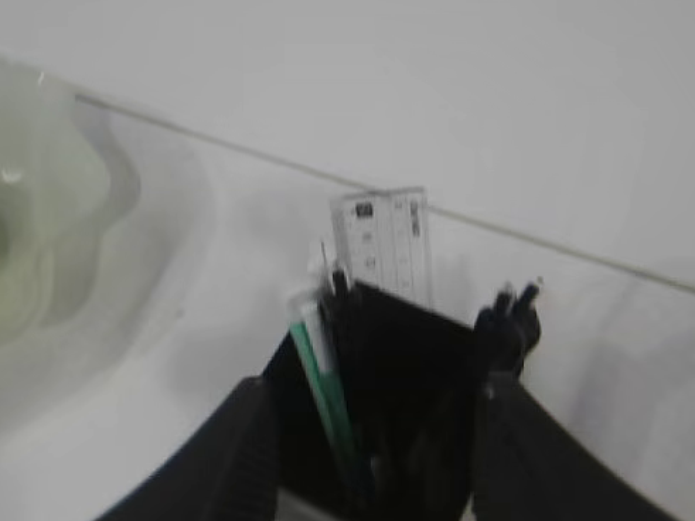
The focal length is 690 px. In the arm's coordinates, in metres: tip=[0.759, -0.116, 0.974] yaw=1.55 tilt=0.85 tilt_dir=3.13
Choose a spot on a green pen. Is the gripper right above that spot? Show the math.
Green pen: pixel (322, 390)
Spot straight below the gripper: (369, 485)
Gap right in the picture ≈ -0.017 m
Gap up in the picture ≈ 0.028 m
Picture right, in the arm's axes = (cos(yaw), sin(yaw)) = (cos(1.55), sin(1.55)) = (0.021, 1.000)
Picture up, in the arm's axes = (-sin(yaw), cos(yaw)) = (-1.000, 0.021)
Move = gap right * picture right + gap up * picture up = -0.017 * (0.021, 1.000) + 0.028 * (-1.000, 0.021) = (-0.028, -0.016) m
Target = tip + move = (0.759, -0.116) + (-0.028, -0.016) = (0.731, -0.132) m
Distance to move = sqrt((-0.028)^2 + (-0.016)^2) = 0.032 m
Lined up (within 0.02 m)? 0.032 >= 0.02, so no
